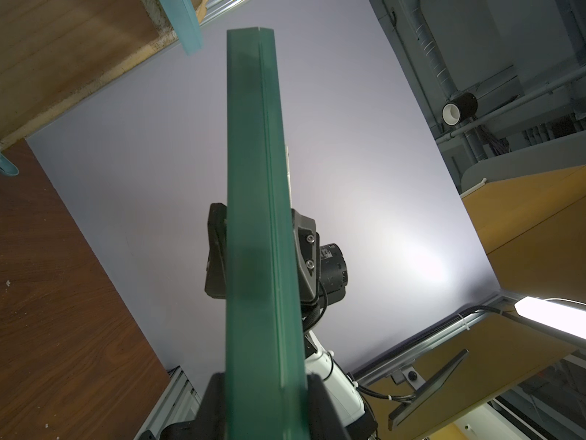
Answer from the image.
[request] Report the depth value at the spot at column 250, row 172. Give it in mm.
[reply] 104 millimeters
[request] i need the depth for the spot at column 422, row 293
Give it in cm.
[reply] 73 centimeters
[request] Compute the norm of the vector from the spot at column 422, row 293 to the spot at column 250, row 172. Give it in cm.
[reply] 77 centimeters
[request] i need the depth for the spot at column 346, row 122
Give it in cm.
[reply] 70 centimeters
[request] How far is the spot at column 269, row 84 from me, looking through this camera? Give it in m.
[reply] 0.12 meters
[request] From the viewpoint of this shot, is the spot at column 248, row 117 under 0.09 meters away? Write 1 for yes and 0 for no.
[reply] 0
